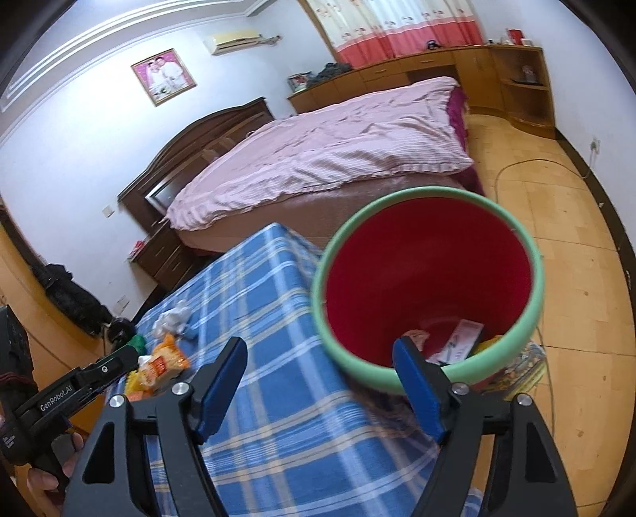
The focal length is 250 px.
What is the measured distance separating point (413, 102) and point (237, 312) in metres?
1.164

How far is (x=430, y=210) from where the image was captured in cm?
28.4

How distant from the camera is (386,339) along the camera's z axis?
0.378 metres

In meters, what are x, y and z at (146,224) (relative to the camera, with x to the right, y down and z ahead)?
(-1.557, -0.466, 1.768)

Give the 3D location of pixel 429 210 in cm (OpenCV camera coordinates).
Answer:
(14.2, -8.5, 28.6)

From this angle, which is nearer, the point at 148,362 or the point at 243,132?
the point at 148,362

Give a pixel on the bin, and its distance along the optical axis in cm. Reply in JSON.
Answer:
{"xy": [437, 194], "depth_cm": 26.8}

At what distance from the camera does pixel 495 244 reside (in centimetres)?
23.2

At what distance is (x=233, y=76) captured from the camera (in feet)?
6.908

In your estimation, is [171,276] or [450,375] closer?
[450,375]

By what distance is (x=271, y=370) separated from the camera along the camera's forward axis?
0.240m

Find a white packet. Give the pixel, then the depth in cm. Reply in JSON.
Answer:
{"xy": [462, 337], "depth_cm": 34.8}

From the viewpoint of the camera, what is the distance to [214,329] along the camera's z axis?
0.335 meters

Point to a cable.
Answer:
[516,163]

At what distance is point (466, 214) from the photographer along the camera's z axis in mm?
253

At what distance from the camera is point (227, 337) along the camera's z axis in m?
0.309

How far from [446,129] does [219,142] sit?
234.0cm

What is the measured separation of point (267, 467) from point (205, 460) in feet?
0.283

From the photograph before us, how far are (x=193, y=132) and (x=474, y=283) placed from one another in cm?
265.1

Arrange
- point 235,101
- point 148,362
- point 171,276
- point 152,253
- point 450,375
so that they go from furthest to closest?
point 235,101
point 171,276
point 152,253
point 148,362
point 450,375
